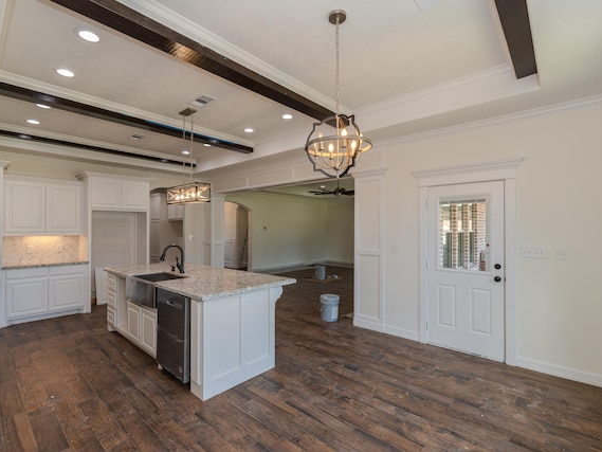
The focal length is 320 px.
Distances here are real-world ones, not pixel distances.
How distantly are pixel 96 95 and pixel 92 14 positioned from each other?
1.89 metres

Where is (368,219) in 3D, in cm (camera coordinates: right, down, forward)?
(99, -9, 466)

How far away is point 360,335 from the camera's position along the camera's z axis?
4395 millimetres

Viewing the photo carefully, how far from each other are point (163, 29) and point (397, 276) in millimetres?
3787

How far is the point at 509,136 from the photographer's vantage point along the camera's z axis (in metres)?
3.50

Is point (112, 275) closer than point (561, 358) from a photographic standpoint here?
No

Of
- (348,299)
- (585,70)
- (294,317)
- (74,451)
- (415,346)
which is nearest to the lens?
(74,451)

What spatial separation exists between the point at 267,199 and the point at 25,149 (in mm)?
6665

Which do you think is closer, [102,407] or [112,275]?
[102,407]

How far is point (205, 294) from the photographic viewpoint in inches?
105

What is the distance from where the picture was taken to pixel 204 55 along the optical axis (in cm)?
244

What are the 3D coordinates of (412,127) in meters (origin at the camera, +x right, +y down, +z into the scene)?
(1.34, -1.19, 3.84)

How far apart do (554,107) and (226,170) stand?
5.48m

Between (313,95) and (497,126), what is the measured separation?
2.08m

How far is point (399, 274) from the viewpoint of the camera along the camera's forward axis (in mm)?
4355

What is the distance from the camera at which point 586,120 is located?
123 inches

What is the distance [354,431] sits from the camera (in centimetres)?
235

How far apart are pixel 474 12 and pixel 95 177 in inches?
236

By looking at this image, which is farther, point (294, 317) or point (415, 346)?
point (294, 317)

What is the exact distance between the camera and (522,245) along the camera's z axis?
11.3 ft

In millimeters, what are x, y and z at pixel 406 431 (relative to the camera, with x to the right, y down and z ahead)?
(785, 1527, 2359)

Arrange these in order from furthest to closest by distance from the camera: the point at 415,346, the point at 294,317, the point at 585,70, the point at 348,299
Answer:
the point at 348,299
the point at 294,317
the point at 415,346
the point at 585,70

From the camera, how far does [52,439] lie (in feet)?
7.26
